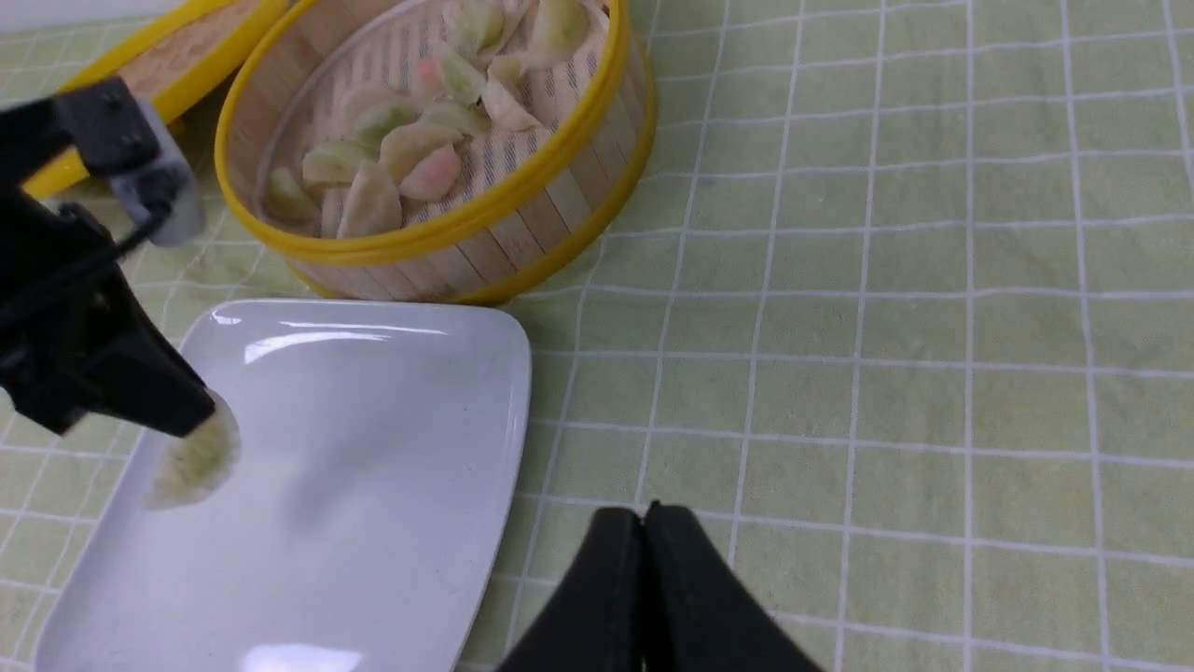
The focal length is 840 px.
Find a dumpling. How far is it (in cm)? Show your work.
Position in the image: (370, 217)
Edge pixels: (345, 201), (398, 195)
Apparent span = sqrt((398 - 345)^2 + (201 - 195)^2) = 53 px
Real span ≈ 3.0 cm
Depth = focal length * real span / apparent span = 840 * 3.0 / 53 = 47.5 cm
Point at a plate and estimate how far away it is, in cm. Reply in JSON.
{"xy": [317, 572], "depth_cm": 43.1}
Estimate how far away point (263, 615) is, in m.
0.428
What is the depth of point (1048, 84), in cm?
44.0
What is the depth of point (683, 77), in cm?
52.5
